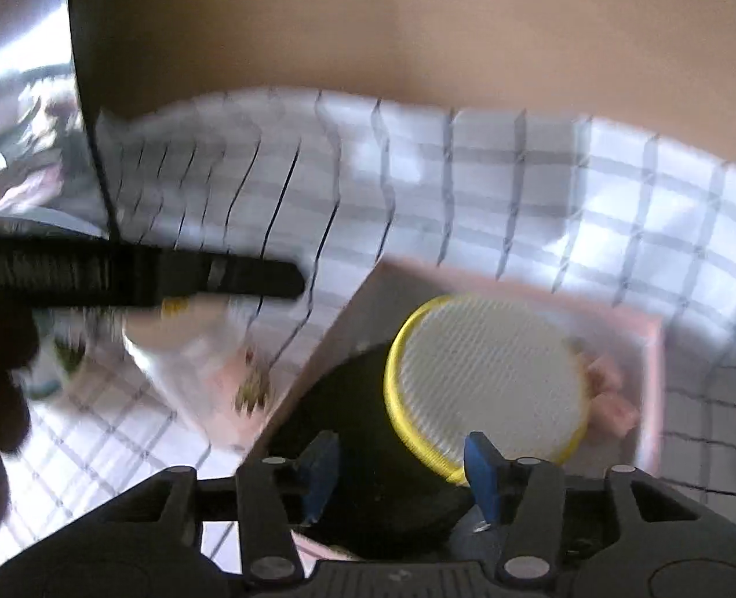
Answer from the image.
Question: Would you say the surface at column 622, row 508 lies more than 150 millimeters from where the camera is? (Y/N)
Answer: N

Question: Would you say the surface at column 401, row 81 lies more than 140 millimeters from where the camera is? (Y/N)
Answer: Y

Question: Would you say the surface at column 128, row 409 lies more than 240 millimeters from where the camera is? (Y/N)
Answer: Y

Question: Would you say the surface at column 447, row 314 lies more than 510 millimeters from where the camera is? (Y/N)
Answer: N

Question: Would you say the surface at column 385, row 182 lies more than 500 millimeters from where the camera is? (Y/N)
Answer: N

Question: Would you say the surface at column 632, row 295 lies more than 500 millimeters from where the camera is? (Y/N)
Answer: N

